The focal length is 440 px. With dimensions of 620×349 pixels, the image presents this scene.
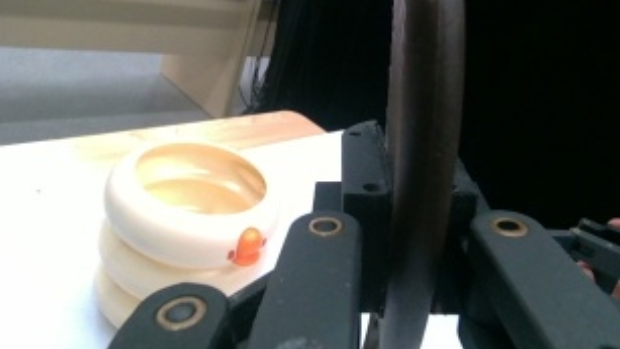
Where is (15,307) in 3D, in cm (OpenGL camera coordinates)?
(-17.4, -7.9, -27.7)

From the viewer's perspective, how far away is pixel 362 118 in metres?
1.46

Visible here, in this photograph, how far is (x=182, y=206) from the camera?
0.956 ft

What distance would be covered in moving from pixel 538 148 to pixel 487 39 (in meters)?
0.32

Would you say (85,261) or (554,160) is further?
(554,160)

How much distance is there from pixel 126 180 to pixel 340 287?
0.21 m

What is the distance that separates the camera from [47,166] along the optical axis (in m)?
0.42

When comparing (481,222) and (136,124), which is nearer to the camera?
(481,222)

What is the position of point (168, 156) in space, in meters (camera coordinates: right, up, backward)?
(-0.089, 0.012, -0.287)

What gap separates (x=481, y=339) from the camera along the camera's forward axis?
7.6 cm

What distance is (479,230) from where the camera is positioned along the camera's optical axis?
0.07 meters

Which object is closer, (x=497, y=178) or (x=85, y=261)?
(x=85, y=261)

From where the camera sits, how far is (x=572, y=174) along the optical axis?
1.04 m

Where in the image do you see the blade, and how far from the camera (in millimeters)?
[423,63], 65 millimeters

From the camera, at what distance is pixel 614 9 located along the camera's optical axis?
902mm

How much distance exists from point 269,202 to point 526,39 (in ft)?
3.37

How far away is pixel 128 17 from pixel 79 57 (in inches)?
32.76

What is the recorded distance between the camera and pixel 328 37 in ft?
4.83
